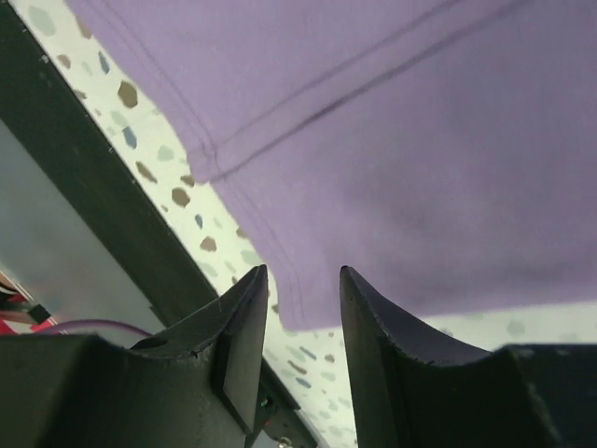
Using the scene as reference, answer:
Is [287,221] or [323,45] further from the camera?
[287,221]

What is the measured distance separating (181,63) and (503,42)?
144 millimetres

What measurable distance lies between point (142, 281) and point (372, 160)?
0.921 ft

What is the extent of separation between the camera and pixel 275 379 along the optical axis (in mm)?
355

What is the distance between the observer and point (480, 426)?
0.04 m

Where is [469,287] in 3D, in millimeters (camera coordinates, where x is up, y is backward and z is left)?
(-28, -179, -80)

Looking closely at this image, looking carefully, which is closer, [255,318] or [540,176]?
[255,318]

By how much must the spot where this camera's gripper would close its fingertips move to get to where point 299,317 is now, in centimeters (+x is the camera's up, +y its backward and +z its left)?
(-4.6, -11.9, 0.3)

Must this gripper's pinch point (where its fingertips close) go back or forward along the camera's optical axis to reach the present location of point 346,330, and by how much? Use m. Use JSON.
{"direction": "back", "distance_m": 0.021}

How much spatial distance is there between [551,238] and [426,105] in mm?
73

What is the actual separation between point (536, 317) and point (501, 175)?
7.6 centimetres

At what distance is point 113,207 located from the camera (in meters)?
0.30

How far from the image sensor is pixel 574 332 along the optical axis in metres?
0.17

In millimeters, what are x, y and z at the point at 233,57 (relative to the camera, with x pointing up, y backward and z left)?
(79, -166, 33)

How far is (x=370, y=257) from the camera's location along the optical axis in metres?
0.20

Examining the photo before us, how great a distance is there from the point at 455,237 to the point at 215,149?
135 mm

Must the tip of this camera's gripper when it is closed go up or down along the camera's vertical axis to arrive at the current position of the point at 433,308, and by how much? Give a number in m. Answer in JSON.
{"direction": "down", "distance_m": 0.025}

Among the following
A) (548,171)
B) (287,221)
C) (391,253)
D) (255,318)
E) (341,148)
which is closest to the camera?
(255,318)

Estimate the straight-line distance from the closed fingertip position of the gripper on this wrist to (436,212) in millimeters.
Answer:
66

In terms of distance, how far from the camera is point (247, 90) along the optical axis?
17.3cm

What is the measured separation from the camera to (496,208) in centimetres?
14.9

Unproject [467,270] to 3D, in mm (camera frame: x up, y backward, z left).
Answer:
(-19, -174, -77)

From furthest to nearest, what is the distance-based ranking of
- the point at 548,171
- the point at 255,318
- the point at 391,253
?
the point at 391,253, the point at 548,171, the point at 255,318

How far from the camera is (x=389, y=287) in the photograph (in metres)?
0.21

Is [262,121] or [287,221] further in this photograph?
[287,221]

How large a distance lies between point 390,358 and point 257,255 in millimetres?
189

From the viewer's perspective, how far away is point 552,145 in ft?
0.41
